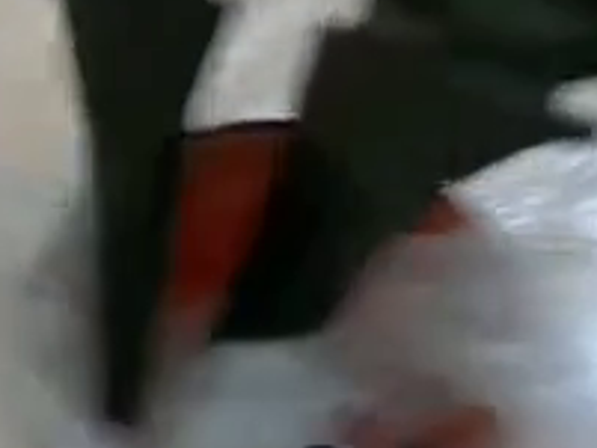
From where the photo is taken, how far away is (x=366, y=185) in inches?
5.63

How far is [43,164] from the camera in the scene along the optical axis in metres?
0.275

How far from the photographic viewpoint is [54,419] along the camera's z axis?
0.252 meters

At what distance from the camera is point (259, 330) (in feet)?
0.509

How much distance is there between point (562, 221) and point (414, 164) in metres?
0.162

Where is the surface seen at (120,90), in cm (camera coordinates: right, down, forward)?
(-2.4, -1.7, 13.1)

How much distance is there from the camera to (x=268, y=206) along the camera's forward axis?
148 millimetres

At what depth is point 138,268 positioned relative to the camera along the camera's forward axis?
14.5cm

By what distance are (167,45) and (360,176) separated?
1.33 inches

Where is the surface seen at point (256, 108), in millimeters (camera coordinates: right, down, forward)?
(-12, -33, 287)

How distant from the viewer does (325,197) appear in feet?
0.472

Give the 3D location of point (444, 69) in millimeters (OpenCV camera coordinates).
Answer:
(20, -20, 133)

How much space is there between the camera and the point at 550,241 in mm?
288

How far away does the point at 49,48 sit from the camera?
0.287 meters
